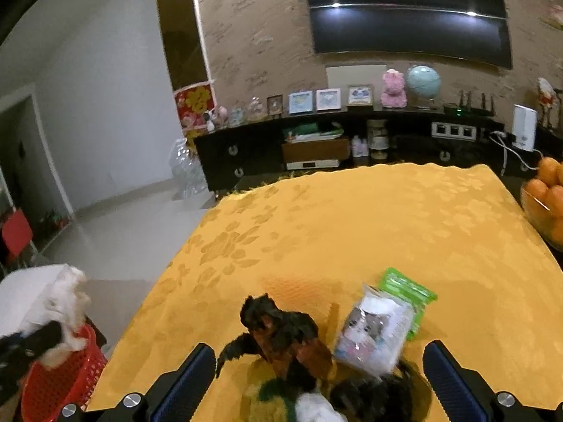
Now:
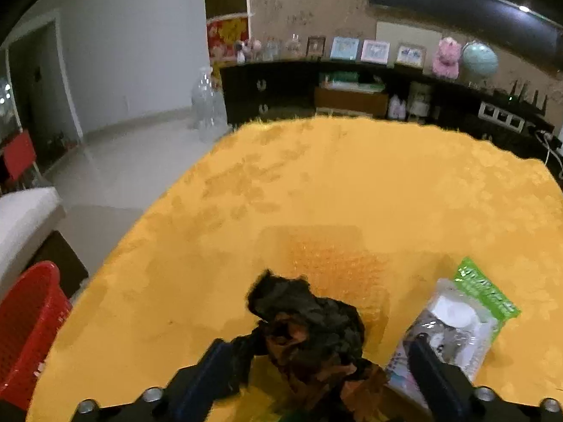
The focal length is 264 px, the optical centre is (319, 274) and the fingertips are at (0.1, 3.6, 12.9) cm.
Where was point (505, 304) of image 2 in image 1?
[420, 291]
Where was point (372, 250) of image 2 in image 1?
[329, 278]
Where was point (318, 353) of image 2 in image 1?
[283, 338]
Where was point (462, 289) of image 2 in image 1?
[384, 289]
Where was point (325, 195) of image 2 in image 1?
[290, 246]
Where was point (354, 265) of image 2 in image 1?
[316, 291]
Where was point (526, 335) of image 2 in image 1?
[459, 312]
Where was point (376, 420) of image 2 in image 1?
[334, 383]
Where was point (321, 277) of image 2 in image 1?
[290, 302]
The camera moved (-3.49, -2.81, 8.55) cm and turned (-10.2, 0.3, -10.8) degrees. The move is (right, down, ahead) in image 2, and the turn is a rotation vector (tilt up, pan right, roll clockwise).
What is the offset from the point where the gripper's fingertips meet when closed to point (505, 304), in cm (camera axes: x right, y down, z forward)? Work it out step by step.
In image 1: (420, 291)
Lens distortion: too large to triangulate
Estimated depth ≈ 14.9 cm
Right of the camera ≈ 12.9 cm
Down from the camera ≈ 2.1 cm
From the fingertips = (right, down, depth) - fingertips = (12.9, 2.1, 14.9) - (0.1, 3.6, 12.9) = (12.8, -1.5, 2.0) cm
Between the fingers? no
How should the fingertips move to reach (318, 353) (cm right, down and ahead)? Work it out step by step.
In image 1: (283, 338)
Lens distortion: small
Corrected for the turn = (283, 338) rotated by (10.2, -0.3, 10.8) degrees = (276, 282)
Shift in y = 282 - 353 = -71 px
Pixels from centre = 282 - 274 = 8 px
Depth = (focal length * move down - pixels from centre * move ahead) / shift = (264 * (-2.81) - 8 * 8.55) / (-71) = (-741.84 - 68.4) / (-71) = -810.24 / (-71) = 11.4 cm
Right of the camera = (x - centre x) * depth / focal length = (318 - 319) * 11.4 / 264 = 0.0 cm
Down from the camera = (y - centre y) * depth / focal length = (353 - 274) * 11.4 / 264 = 3.4 cm
From the fingertips = (right, down, depth) - fingertips = (0.0, 3.4, 11.4) - (0.1, 3.6, 12.9) = (-0.1, -0.2, -1.5) cm
Between the fingers? yes
